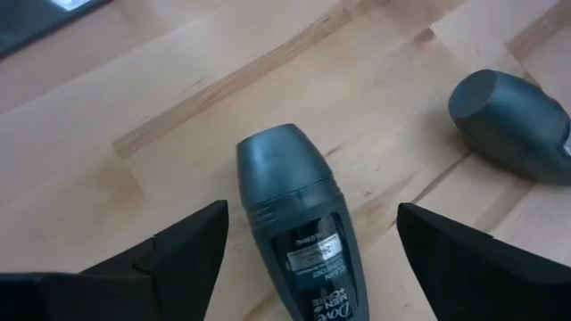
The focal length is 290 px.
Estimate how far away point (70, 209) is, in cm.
14.0
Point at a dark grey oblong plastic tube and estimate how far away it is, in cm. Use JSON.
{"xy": [510, 119], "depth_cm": 15.2}
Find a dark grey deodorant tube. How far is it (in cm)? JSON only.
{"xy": [290, 193], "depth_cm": 11.7}
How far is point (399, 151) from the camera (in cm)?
17.9
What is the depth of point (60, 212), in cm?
13.9
